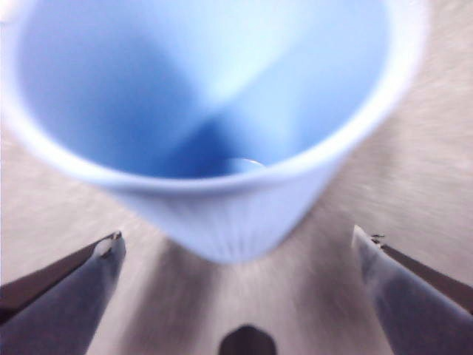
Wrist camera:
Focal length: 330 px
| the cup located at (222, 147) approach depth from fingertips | 43 mm |
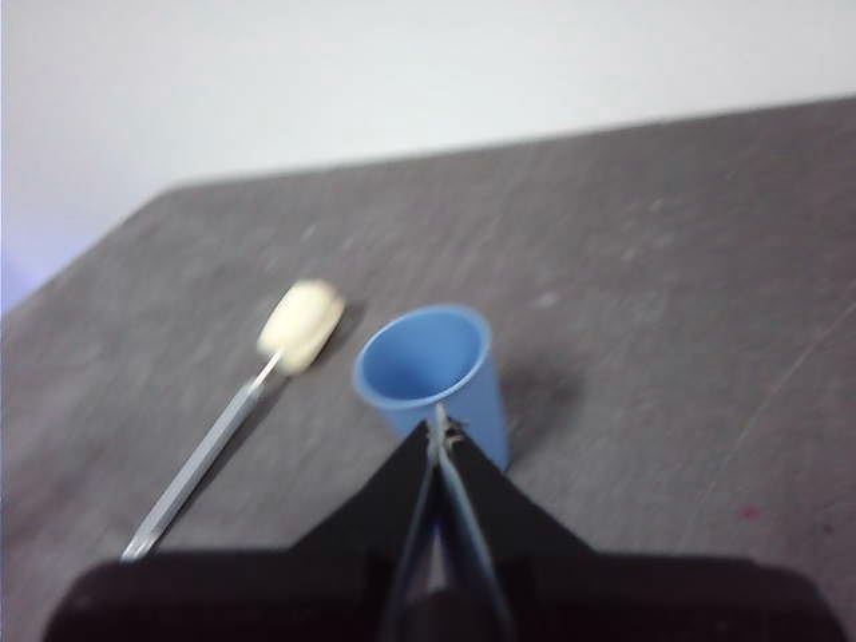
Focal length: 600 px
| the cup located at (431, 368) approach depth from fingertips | 248 mm |
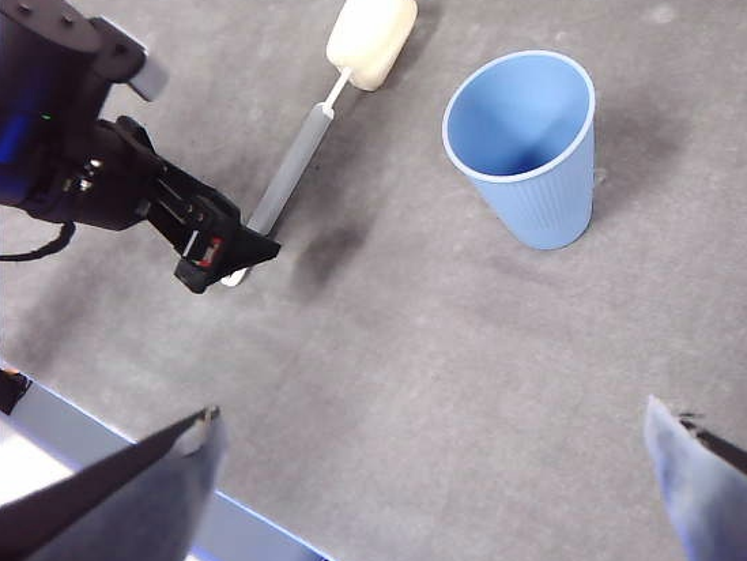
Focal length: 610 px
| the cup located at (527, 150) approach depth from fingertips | 295 mm |
